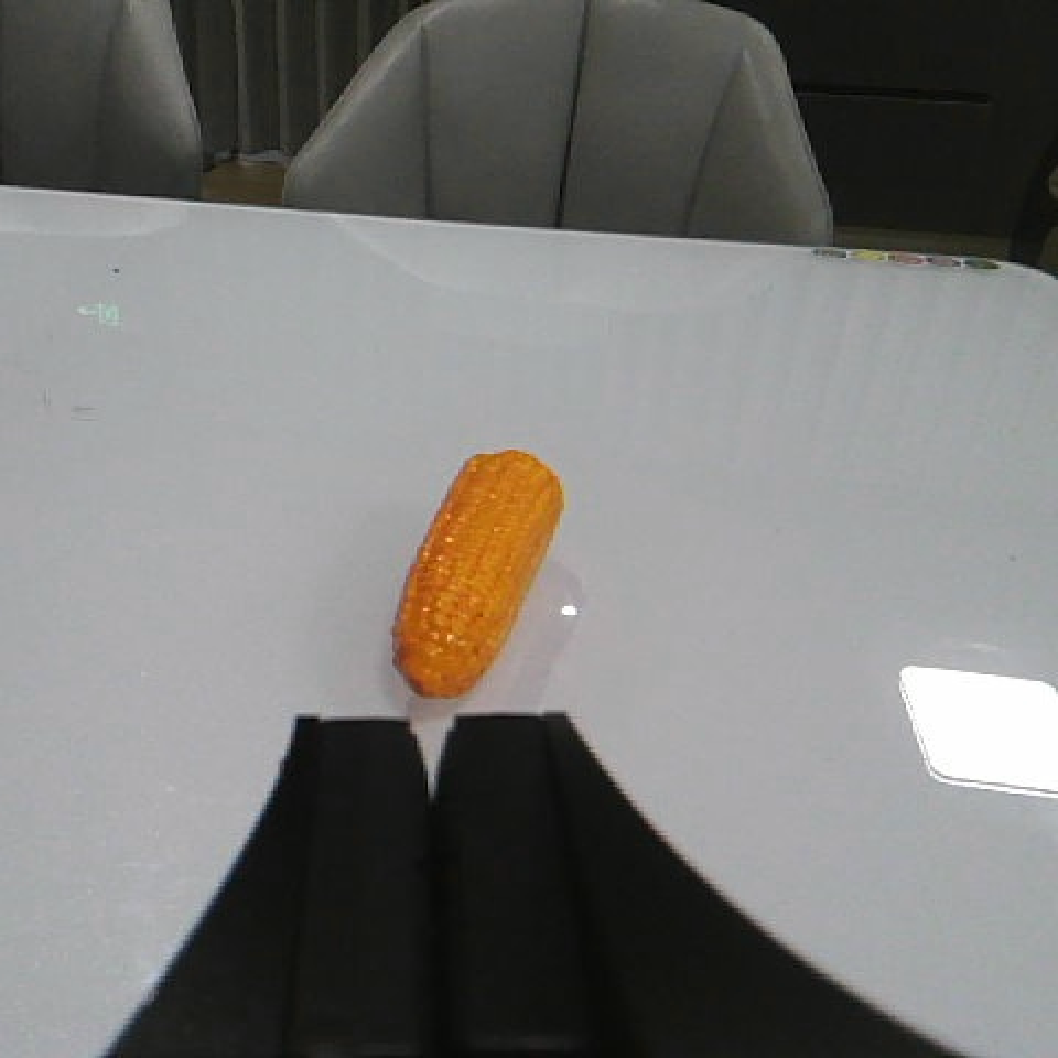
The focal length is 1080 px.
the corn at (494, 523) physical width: 42 mm
